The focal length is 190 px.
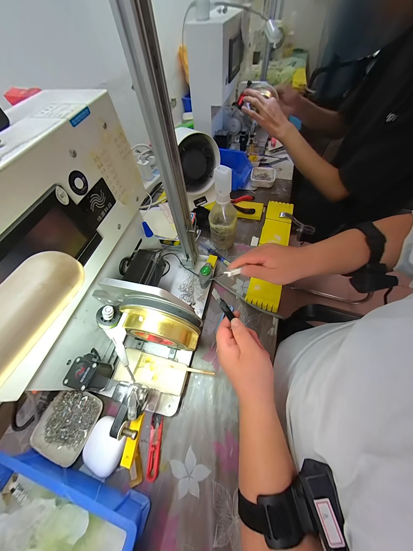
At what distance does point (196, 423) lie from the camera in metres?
0.34

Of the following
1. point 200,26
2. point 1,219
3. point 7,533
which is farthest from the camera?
point 200,26

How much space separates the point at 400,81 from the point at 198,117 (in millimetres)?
531

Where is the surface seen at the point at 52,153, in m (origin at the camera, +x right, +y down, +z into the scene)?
(-0.158, -0.125, 0.192)

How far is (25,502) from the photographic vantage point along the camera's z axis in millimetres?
284

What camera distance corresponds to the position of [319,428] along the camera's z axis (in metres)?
0.23

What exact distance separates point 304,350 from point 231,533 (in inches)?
11.05

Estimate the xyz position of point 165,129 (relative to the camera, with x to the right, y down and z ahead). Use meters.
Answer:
(-0.050, -0.180, 0.231)

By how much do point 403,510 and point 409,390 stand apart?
0.317ft

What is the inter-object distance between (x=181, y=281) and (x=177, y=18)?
153.9cm

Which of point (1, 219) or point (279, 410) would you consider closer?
point (1, 219)

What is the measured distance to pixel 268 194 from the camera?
626 millimetres

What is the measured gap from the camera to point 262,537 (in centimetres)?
19.2

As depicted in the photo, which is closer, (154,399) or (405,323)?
(405,323)

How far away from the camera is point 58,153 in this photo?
198 mm

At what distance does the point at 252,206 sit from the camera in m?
0.59

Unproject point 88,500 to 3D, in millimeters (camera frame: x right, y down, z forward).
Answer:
(-153, 292, 243)

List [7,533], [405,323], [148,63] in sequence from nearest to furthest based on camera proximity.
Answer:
1. [148,63]
2. [405,323]
3. [7,533]

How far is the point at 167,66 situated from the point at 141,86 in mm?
972

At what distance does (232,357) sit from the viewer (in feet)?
0.82

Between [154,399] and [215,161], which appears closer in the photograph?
[154,399]

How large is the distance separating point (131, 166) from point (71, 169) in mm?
116

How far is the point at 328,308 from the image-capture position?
17.94 inches
